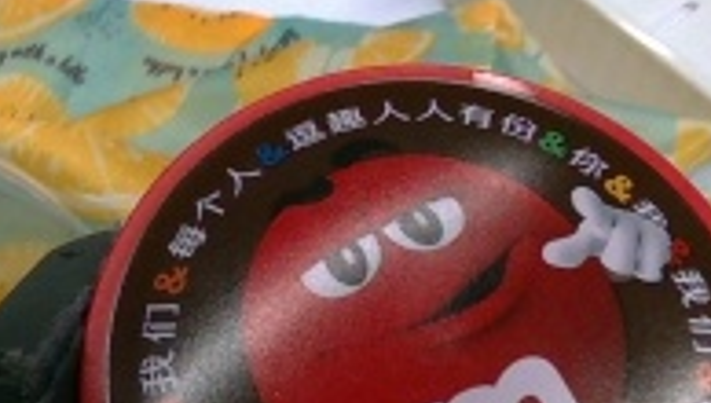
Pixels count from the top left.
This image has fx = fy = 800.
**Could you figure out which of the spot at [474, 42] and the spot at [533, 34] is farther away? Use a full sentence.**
Seen from the camera, of the spot at [474, 42] and the spot at [533, 34] the further one is the spot at [533, 34].

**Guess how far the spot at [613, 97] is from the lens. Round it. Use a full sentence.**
From the viewpoint of this photo, the spot at [613, 97] is 9 inches away.

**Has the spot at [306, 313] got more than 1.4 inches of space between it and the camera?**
Yes.

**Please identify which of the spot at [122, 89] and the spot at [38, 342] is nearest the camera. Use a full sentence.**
Checking the spot at [122, 89] against the spot at [38, 342], the one with less depth is the spot at [38, 342].

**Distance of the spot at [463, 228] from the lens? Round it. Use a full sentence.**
The camera sees the spot at [463, 228] at a depth of 3 inches.

